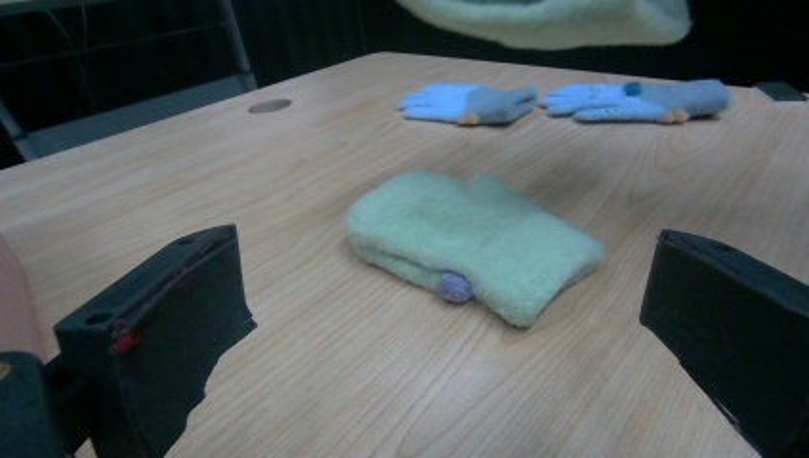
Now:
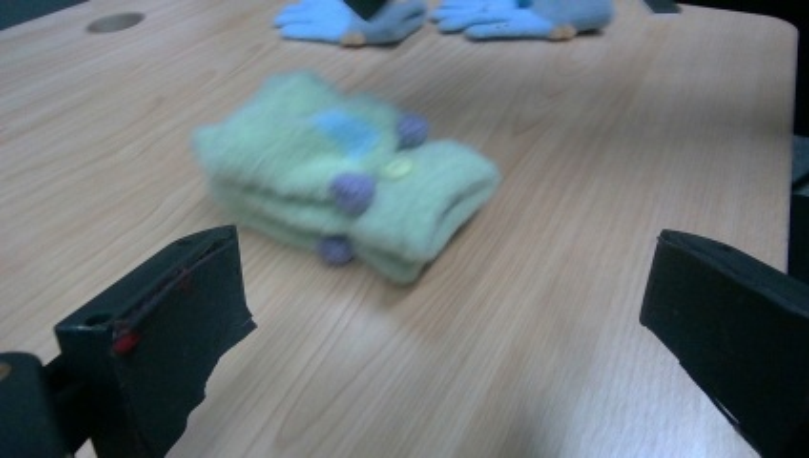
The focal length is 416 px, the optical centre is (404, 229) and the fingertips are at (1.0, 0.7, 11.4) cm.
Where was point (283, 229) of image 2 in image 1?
[406, 267]
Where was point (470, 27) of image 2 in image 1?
[579, 111]
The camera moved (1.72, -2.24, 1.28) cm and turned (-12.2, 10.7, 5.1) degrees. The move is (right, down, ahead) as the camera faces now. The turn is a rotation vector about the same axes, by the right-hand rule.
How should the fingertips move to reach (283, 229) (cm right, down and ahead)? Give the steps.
Match in image 1: (406, 267)
Lens distortion: small
Without the rotation = (406, 267) rotated by (12.2, -10.7, -5.1) degrees = (327, 181)
Parallax in y = 181 - 229 = -48 px
Pixels from centre = 181 - 229 = -48 px
Depth = (focal length * move down - pixels from centre * move ahead) / parallax = (416 * (-2.24) - (-48) * 1.28) / (-48) = (-931.84 - (-61.44)) / (-48) = -870.4 / (-48) = 18.1 cm
Right of the camera = (x - centre x) * depth / focal length = (283 - 404) * 18.1 / 416 = -5.3 cm
Down from the camera = (y - centre y) * depth / focal length = (229 - 229) * 18.1 / 416 = 0.0 cm
From the fingertips = (right, down, depth) - fingertips = (-5.3, 0.0, 18.1) - (1.0, 0.7, 11.4) = (-6.3, -0.7, 6.7) cm
Would the fingertips close on that exact spot? no
